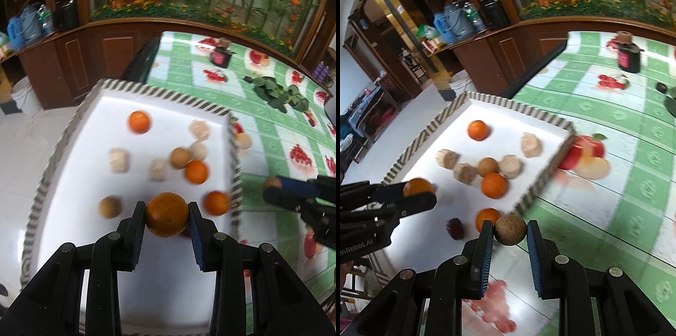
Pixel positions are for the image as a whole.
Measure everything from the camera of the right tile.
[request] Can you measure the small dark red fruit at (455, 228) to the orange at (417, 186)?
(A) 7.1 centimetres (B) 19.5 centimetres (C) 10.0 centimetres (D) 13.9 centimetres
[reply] (A)
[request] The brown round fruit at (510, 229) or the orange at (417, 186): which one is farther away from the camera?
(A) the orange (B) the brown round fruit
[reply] (A)
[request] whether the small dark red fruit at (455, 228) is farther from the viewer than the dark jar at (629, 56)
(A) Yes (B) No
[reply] (B)
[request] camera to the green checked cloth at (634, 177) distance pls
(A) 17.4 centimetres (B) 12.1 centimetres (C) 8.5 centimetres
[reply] (A)
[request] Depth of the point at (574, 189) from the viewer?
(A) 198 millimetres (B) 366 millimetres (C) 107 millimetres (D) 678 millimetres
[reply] (A)
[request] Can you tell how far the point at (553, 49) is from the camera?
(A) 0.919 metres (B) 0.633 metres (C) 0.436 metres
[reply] (C)
